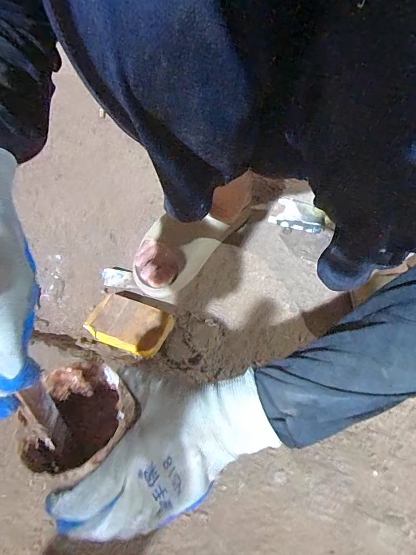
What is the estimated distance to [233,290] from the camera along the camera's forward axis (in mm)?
495

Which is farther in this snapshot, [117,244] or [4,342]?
[117,244]

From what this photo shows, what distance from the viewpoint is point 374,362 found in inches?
9.32

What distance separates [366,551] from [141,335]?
29.7 centimetres

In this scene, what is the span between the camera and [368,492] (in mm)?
336

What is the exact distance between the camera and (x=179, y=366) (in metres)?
0.41

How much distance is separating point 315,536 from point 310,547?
10 mm

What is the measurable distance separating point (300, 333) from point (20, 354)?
35.3 centimetres

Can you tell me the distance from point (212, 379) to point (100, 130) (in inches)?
22.29

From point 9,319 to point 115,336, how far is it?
252 millimetres

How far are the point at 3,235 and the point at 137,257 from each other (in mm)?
299

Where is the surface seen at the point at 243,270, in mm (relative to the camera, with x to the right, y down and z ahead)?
(52, -9, 514)

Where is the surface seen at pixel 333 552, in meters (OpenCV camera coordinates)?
(0.105, 0.229, 0.295)

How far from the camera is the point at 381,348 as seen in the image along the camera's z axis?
0.776 feet

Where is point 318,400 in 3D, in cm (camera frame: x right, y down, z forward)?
(7.5, 8.3, 24.0)

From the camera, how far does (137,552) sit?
11.08 inches

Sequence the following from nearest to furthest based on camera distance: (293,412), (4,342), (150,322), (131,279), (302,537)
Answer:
(4,342) < (293,412) < (302,537) < (150,322) < (131,279)

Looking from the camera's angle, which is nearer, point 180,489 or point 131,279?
point 180,489

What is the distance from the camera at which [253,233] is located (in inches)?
21.93

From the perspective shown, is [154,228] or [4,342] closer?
[4,342]

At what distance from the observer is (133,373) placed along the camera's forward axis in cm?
30.4

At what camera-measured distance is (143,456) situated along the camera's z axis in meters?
0.24

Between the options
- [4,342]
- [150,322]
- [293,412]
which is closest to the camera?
[4,342]
